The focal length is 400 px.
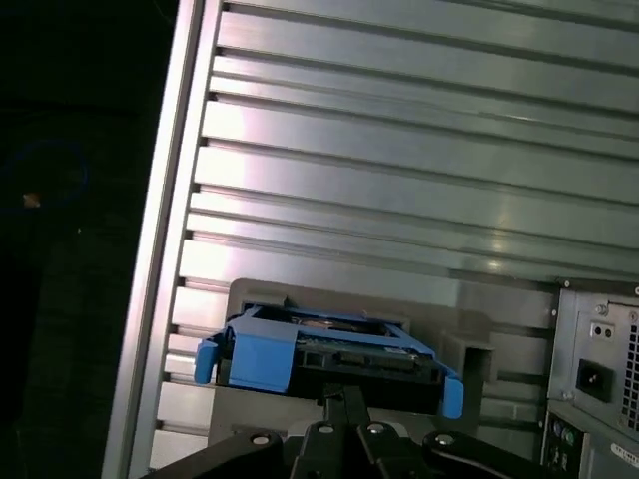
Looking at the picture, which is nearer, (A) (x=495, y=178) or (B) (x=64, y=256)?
(A) (x=495, y=178)

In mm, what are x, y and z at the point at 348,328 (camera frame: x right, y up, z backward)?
(19, -56, -264)

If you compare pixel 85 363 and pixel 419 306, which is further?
pixel 85 363

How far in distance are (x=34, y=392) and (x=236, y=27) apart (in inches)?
47.96

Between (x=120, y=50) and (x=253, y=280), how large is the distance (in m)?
1.150

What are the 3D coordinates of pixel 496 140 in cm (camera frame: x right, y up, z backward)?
(15.2, 9.0, -33.9)

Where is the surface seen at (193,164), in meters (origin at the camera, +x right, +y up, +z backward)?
(-0.106, 0.067, -0.331)

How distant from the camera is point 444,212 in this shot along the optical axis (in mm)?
335

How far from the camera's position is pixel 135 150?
3.717 ft

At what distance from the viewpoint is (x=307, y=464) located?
8.9 centimetres

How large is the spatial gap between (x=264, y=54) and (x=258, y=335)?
26.1cm

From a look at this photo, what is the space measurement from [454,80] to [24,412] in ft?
4.463

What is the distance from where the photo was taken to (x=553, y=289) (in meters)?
0.335

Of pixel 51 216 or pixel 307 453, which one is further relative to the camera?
pixel 51 216

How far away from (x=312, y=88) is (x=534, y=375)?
1.017 feet

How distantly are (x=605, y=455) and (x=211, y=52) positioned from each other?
0.419 meters

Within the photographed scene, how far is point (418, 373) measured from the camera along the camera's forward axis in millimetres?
176

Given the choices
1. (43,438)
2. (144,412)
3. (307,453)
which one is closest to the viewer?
(307,453)

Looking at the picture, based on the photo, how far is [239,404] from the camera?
316 mm

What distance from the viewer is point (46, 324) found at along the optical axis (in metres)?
1.109

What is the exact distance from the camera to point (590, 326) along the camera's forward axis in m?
0.306

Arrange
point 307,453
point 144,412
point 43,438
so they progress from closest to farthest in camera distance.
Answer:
point 307,453 → point 144,412 → point 43,438

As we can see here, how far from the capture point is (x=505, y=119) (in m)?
0.340
